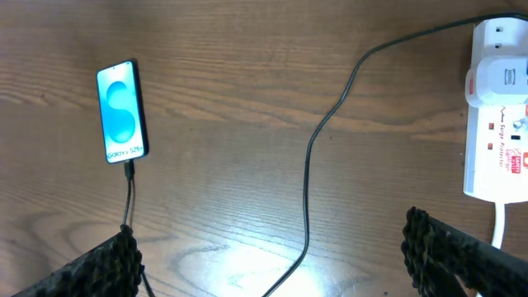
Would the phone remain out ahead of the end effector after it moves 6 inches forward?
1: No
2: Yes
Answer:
2
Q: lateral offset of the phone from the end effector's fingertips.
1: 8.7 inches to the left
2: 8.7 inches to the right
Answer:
1
